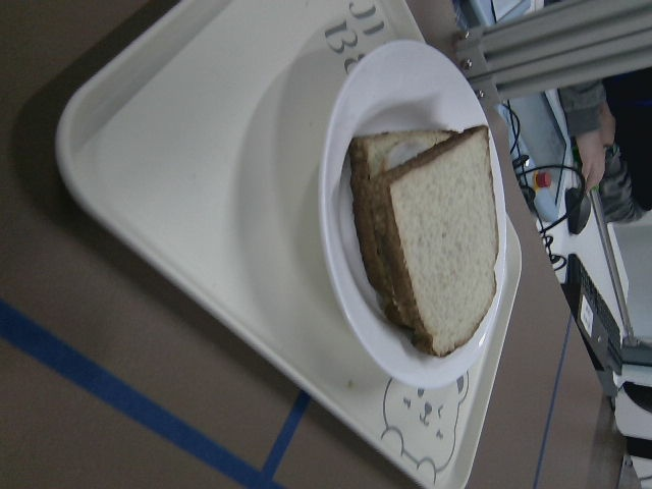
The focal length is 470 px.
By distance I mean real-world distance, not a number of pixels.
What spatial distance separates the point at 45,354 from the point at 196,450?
8.3 cm

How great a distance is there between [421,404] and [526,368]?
0.21 meters

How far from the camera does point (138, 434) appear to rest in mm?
200

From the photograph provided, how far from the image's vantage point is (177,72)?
0.707ft

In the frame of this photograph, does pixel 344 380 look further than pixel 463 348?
No

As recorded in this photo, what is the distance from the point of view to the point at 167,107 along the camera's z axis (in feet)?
0.69

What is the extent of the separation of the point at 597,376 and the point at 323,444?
0.60m

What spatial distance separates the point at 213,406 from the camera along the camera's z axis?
0.745 ft

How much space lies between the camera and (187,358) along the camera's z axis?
21.8 centimetres

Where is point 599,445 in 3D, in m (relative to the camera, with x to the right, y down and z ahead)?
(0.405, 0.294, 0.699)

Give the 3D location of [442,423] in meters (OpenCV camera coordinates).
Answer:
(0.091, 0.138, 0.372)

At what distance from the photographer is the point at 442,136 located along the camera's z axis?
32.2 cm

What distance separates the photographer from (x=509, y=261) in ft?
1.54

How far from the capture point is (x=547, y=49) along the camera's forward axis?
0.40 metres

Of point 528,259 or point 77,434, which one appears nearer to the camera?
point 77,434

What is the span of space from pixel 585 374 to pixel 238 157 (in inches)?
24.65

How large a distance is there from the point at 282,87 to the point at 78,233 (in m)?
0.14

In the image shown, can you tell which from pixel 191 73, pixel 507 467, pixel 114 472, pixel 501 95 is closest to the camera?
pixel 114 472

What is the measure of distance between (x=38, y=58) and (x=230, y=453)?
192mm

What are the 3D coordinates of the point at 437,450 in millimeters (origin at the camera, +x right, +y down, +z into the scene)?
(86, 158, 367)

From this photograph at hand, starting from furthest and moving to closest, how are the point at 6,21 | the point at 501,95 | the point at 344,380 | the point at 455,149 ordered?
the point at 501,95, the point at 455,149, the point at 344,380, the point at 6,21

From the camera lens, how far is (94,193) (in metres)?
0.19
